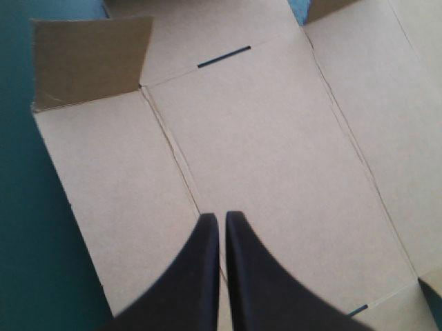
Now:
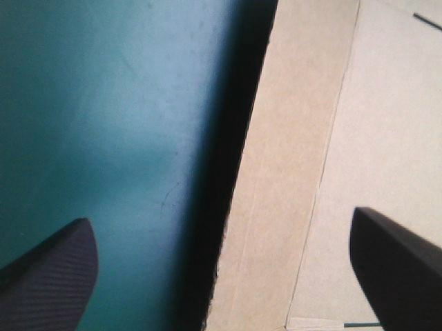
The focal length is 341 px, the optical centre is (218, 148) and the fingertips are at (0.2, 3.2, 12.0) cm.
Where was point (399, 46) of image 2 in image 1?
[204, 97]
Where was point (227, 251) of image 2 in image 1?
out of view
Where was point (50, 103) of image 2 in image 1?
out of view
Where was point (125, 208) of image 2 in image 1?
out of view
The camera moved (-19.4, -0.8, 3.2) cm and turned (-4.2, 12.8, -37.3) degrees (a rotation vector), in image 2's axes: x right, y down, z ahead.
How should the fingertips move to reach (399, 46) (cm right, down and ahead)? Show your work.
In image 1: (204, 97)
Lens distortion: small
Corrected for the turn = (204, 97) rotated by (4.2, -12.8, 37.3) degrees = (174, 49)
Disparity in x = 174 − 399 = -225 px
Pixels from centre = 174 − 218 = -44 px
Depth = (focal length × move right − pixels from centre × move ahead) ÷ disparity = (341 × (-19.4) − (-44) × 3.2) ÷ (-225) = (-6615.4 − (-140.8)) ÷ (-225) = -6474.6 ÷ (-225) = 28.8 cm
Right of the camera ≈ 15.1 cm
Down from the camera ≈ -8.5 cm
Offset = (right, down, depth) − fingertips = (15.1, -8.5, 28.8) − (0.2, 3.2, 12.0) = (14.9, -11.7, 16.8) cm
Between the fingers? no
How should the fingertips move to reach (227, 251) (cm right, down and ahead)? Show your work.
In image 1: out of view, so can't triangulate
Estimated depth ≈ 21.0 cm
Right of the camera = (x − centre x) × depth ÷ focal length = (227 − 218) × 21.0 ÷ 341 = 0.6 cm
Down from the camera = (y − centre y) × depth ÷ focal length = (251 − 148) × 21.0 ÷ 341 = 6.3 cm
Offset = (right, down, depth) − fingertips = (0.6, 6.3, 21.0) − (0.2, 3.2, 12.0) = (0.4, 3.1, 9.0) cm
Between the fingers? no
